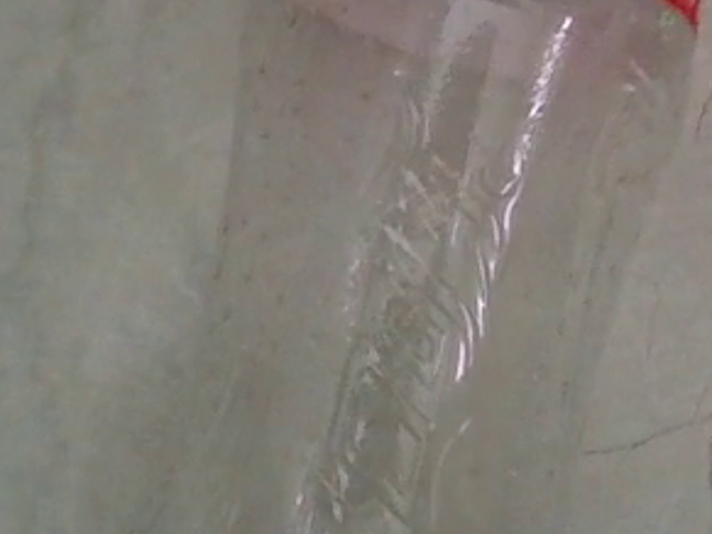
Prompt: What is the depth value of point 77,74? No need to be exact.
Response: 16 centimeters

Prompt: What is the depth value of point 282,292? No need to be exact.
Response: 16 centimeters

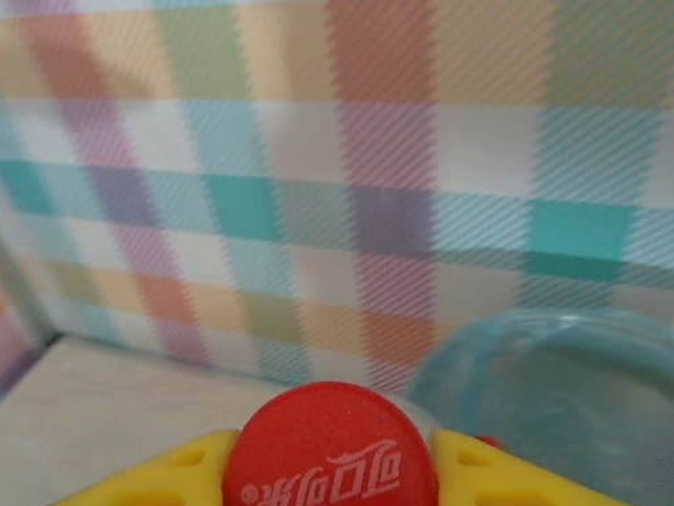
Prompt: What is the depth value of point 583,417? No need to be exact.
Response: 50 centimeters

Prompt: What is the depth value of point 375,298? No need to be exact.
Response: 63 centimeters

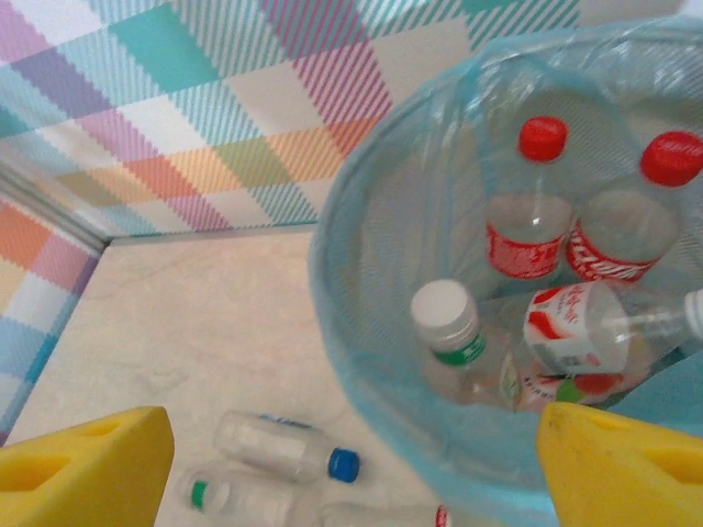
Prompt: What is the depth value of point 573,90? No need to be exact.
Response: 27 centimeters

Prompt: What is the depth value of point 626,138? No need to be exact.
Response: 28 centimeters

